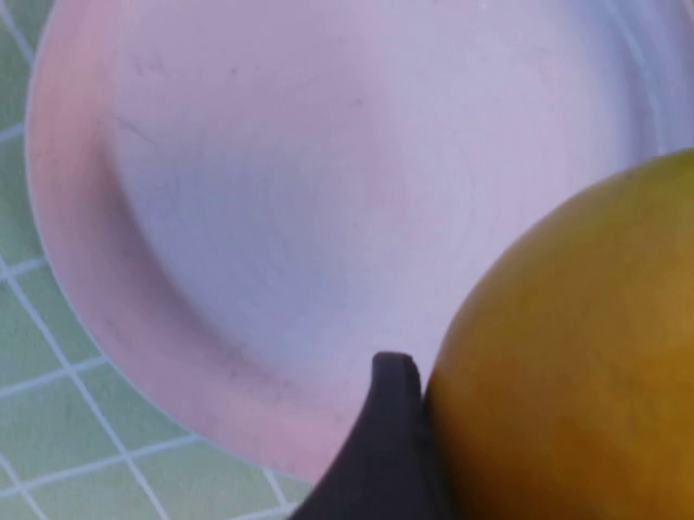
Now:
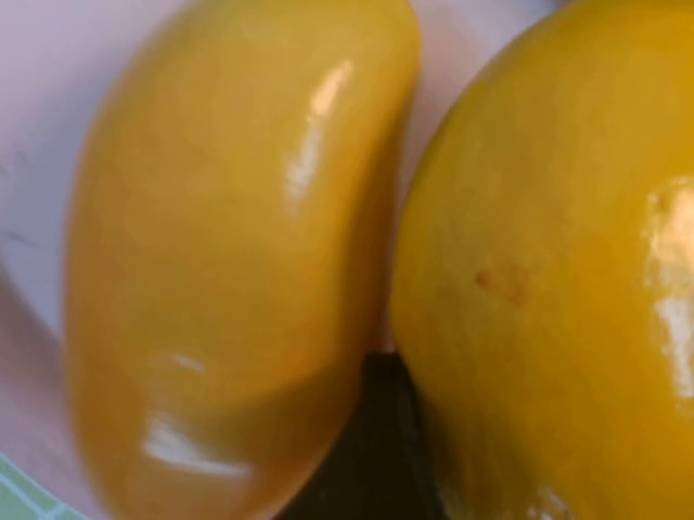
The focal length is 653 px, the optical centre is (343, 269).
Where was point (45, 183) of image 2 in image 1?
[166, 91]
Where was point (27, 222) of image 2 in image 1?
[140, 119]
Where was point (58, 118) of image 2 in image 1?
[195, 42]
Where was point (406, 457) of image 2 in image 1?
on the gripper
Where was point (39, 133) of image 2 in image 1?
[175, 49]
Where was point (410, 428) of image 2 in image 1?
on the gripper
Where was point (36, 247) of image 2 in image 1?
[140, 142]
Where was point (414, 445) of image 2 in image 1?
on the gripper
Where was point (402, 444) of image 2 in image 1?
on the gripper
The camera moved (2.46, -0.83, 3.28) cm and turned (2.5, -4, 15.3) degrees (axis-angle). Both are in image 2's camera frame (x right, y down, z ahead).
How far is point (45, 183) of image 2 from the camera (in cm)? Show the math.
Same point in image 1: (166, 91)
Lens distortion: small
Corrected for the turn = (166, 91) rotated by (-2.5, 4, -15.3) degrees = (179, 169)
Disparity in x = 179 - 45 = 134 px
Pixels from centre = 179 - 343 = -164 px
Depth = (focal length × move right - pixels from centre × move ahead) / disparity = (653 × 2.46 - (-164) × 3.28) / 134 = (1606.38 - (-537.92)) / 134 = 2144.3 / 134 = 16.0 cm
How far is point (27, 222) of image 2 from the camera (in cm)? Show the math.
Same point in image 1: (140, 119)
Lens distortion: small
Corrected for the turn = (140, 119) rotated by (-2.5, 4, -15.3) degrees = (162, 202)
Disparity in x = 162 - 27 = 135 px
Pixels from centre = 162 - 343 = -181 px
Depth = (focal length × move right - pixels from centre × move ahead) / disparity = (653 × 2.46 - (-181) × 3.28) / 135 = (1606.38 - (-593.68)) / 135 = 2200.06 / 135 = 16.3 cm
